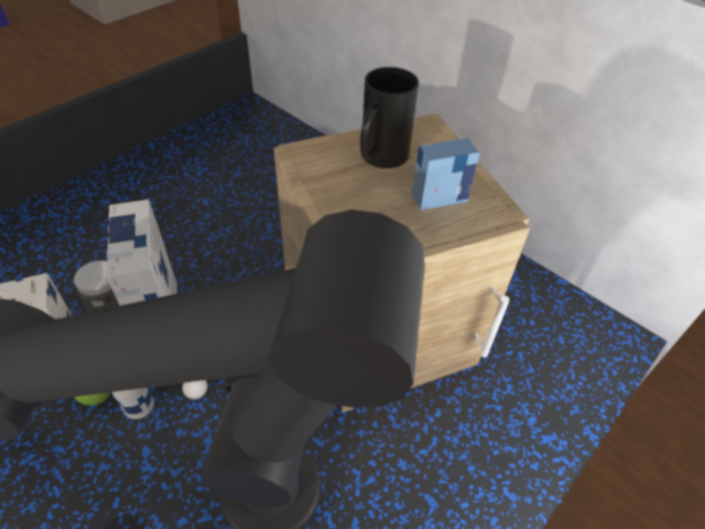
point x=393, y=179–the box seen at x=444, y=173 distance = 96 millimetres
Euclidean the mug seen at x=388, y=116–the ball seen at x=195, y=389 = 507 millimetres
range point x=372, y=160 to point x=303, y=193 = 112 millimetres
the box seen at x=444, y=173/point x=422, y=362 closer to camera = the box seen at x=444, y=173
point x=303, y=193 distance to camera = 717 millimetres
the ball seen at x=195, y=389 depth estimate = 851 millimetres
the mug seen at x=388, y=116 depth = 694 millimetres
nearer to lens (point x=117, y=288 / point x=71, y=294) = point x=117, y=288
